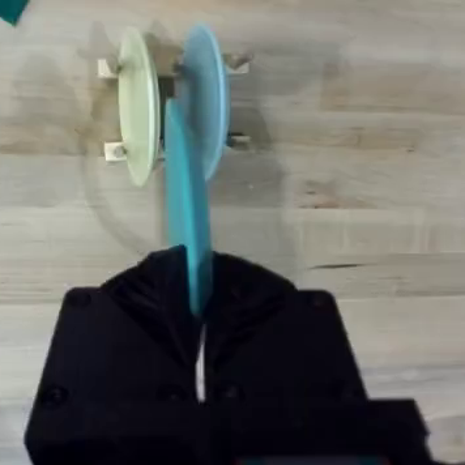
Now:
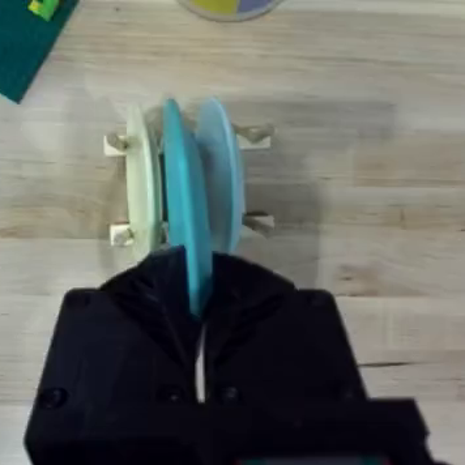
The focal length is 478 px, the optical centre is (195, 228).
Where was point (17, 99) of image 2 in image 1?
[13, 21]
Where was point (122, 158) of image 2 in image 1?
[114, 80]
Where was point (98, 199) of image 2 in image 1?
[92, 118]
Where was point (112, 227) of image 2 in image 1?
[106, 145]
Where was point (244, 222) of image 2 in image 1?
[224, 141]
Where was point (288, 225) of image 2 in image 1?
[261, 145]
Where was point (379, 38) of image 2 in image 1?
out of view
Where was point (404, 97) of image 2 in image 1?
[366, 30]
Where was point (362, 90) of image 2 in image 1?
[330, 22]
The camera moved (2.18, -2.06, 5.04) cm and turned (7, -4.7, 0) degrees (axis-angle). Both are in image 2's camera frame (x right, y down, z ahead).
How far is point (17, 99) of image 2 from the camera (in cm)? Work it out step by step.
In image 1: (13, 21)
Lens distortion: small
Without the rotation = (13, 21) rotated by (-7, 4.7, 0) degrees = (63, 92)
Parallax in x = 63 - 17 = 46 px
Pixels from centre = 63 - 195 = -132 px
Depth = (focal length × move right - pixels from centre × move ahead) / parallax = (478 × 2.18 - (-132) × 5.04) / 46 = (1042.04 - (-665.28)) / 46 = 1707.32 / 46 = 37.1 cm
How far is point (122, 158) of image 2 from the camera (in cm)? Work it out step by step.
In image 1: (114, 80)
Lens distortion: small
Without the rotation = (114, 80) rotated by (-7, 4.7, 0) degrees = (156, 143)
Parallax in x = 156 - 122 = 34 px
Pixels from centre = 156 - 195 = -39 px
Depth = (focal length × move right - pixels from centre × move ahead) / parallax = (478 × 2.18 - (-39) × 5.04) / 34 = (1042.04 - (-196.56)) / 34 = 1238.6 / 34 = 36.4 cm
